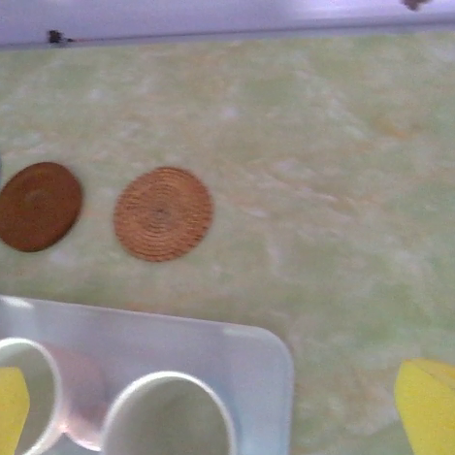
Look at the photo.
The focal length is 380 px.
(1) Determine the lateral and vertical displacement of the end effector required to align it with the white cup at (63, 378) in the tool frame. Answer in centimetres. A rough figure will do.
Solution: left by 10 centimetres; down by 12 centimetres
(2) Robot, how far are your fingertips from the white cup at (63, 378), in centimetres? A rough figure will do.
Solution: 20 centimetres
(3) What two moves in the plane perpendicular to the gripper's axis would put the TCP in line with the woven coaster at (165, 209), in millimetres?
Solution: left by 42 millimetres; down by 72 millimetres
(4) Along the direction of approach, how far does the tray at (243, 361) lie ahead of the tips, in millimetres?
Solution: 182 millimetres
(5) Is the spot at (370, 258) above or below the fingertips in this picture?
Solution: above
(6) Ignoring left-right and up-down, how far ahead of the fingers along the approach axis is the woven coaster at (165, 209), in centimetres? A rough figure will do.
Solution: 30 centimetres
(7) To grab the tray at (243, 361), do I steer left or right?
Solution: right
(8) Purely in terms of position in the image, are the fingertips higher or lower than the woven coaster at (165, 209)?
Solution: lower
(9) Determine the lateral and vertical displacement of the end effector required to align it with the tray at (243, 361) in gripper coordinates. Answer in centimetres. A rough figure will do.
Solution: right by 3 centimetres; down by 17 centimetres
